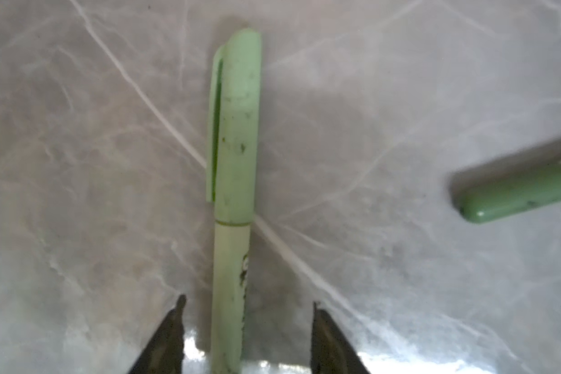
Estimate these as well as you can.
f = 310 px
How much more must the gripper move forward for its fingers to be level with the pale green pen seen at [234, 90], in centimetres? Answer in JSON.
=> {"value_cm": 3.5}
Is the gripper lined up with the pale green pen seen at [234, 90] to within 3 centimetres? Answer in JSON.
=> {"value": false}
